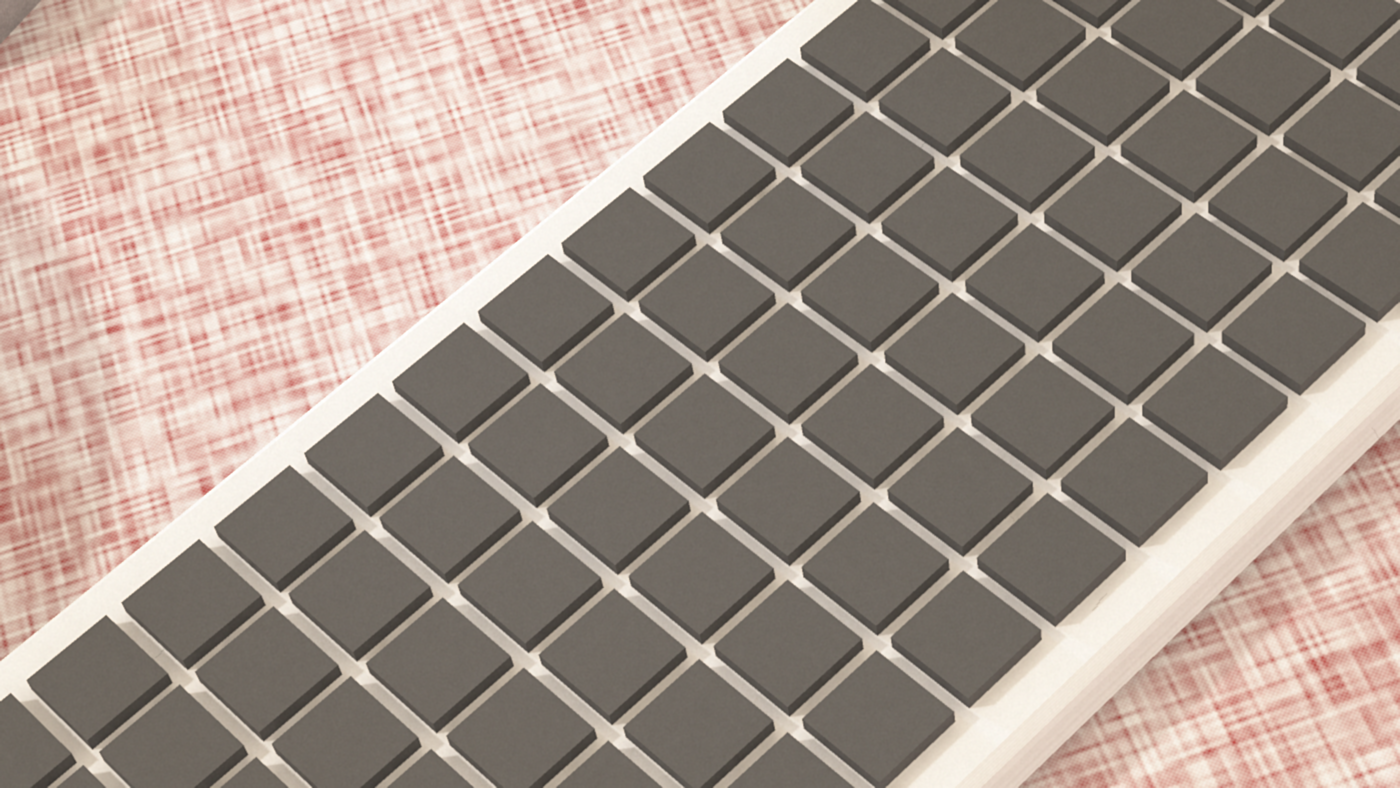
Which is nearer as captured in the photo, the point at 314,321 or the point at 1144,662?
the point at 1144,662

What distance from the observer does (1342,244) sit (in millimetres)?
503

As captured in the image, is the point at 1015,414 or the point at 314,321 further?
the point at 314,321

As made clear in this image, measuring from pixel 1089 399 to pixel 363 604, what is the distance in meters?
0.118

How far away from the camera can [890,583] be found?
47.6 centimetres

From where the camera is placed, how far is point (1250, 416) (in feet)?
1.593

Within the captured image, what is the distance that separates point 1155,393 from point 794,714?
0.078 metres

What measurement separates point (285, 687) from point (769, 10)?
0.549 ft

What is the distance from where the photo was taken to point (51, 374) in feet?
1.778

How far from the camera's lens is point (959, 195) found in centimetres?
51.9

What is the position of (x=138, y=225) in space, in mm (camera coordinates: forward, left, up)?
(560, 101, 30)

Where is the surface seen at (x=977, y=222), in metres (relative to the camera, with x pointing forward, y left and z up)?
(0.515, -0.046, 0.028)

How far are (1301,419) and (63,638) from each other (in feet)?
0.648

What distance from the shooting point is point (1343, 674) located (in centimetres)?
47.6

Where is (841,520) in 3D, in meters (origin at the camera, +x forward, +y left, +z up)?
(0.487, -0.022, -0.020)

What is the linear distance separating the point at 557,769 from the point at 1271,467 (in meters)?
0.120

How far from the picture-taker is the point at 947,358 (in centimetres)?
49.9

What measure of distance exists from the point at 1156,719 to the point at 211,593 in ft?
0.486

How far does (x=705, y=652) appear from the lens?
1.561ft

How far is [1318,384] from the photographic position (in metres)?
0.491

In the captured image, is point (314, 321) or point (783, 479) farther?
point (314, 321)
